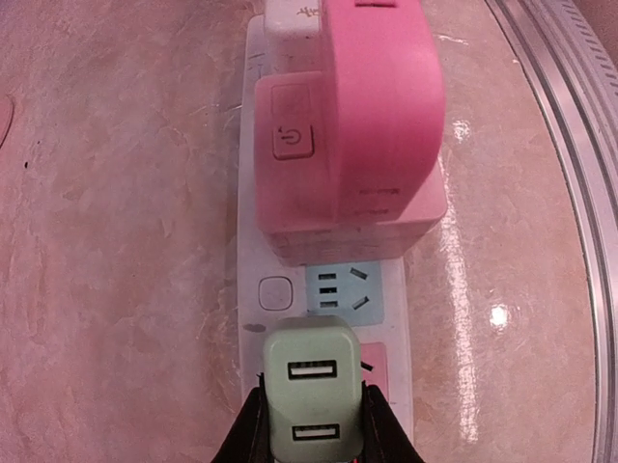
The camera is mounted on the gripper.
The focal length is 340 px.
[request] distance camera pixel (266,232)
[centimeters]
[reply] 9.8 centimeters
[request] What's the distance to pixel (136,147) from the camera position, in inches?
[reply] 8.4 inches
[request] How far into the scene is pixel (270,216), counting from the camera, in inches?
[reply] 3.9 inches
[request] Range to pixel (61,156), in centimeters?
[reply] 22.0 centimeters
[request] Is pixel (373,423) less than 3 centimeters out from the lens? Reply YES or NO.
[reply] NO
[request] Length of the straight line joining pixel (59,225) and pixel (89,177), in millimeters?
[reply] 42 millimeters
